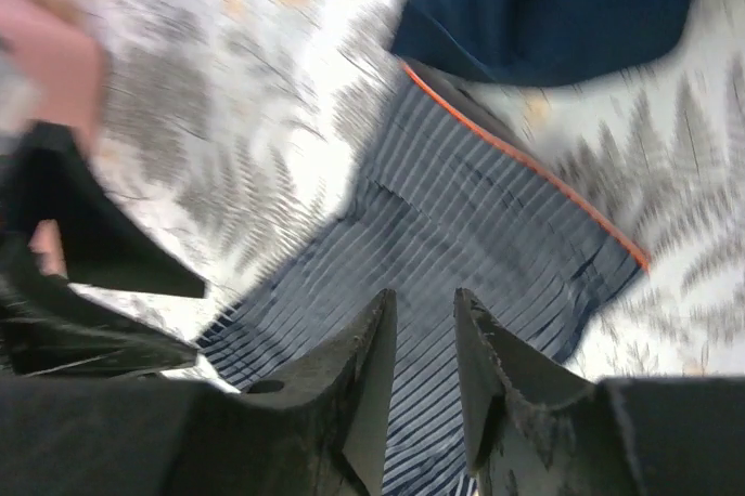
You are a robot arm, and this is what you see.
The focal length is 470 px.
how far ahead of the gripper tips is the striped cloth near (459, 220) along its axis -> 0.093 m.
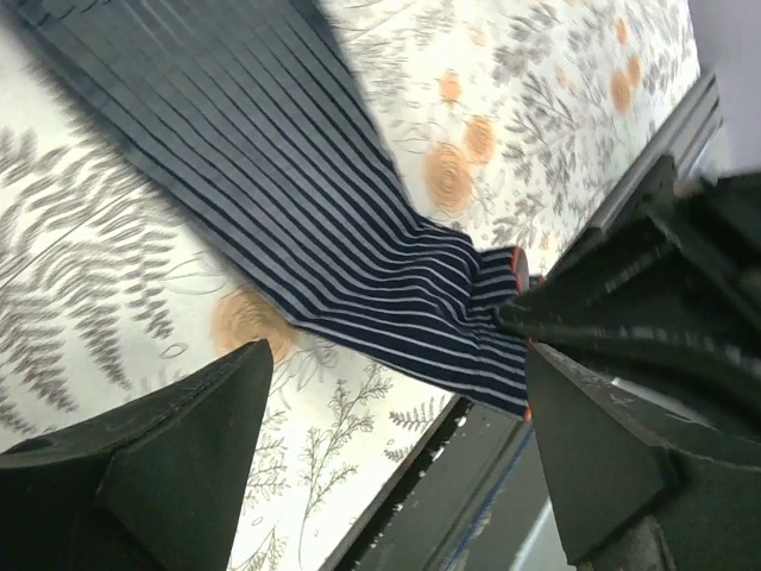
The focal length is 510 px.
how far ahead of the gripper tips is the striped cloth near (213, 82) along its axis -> 0.115 m.
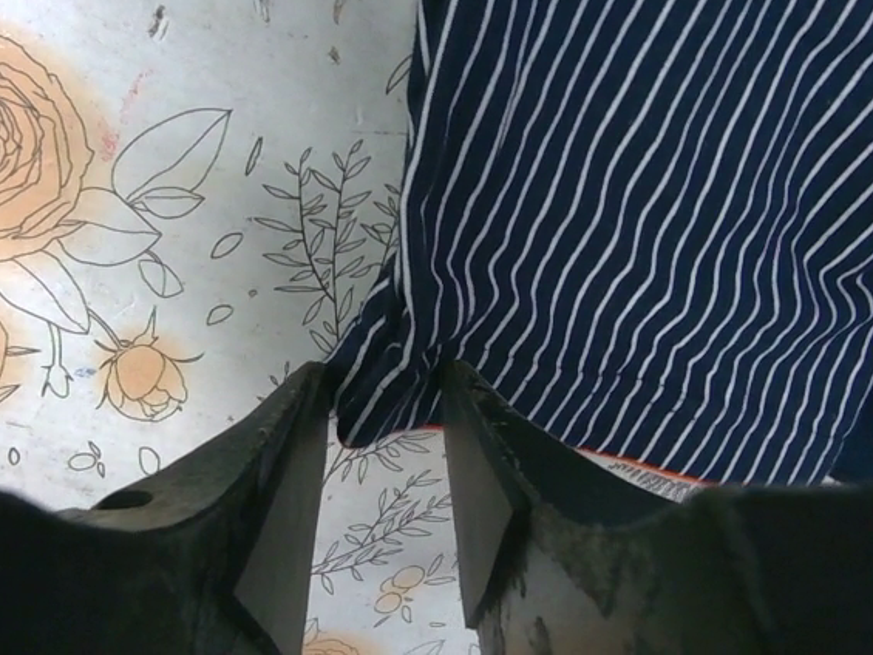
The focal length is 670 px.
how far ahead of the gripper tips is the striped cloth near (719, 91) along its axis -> 0.044 m.
